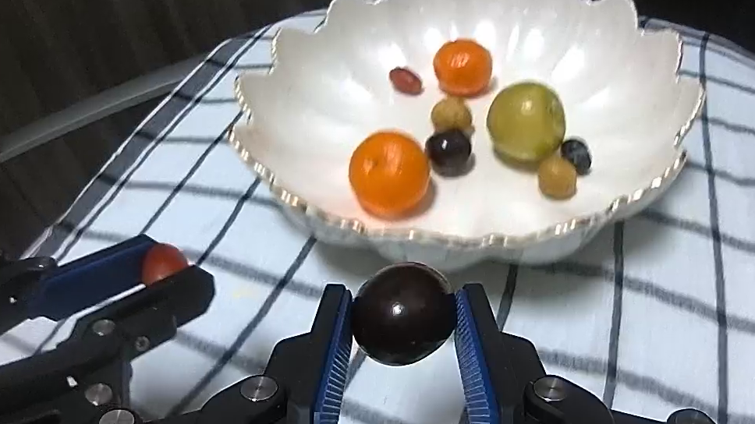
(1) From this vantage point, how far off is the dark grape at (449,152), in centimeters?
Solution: 28.3 cm
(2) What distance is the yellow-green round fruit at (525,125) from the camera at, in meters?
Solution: 0.268 m
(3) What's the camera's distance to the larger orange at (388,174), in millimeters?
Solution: 256 mm
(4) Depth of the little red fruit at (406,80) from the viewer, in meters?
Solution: 0.357 m
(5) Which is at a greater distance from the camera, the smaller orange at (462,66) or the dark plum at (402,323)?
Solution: the smaller orange
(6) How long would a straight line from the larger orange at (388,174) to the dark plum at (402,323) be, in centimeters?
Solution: 15.0 cm
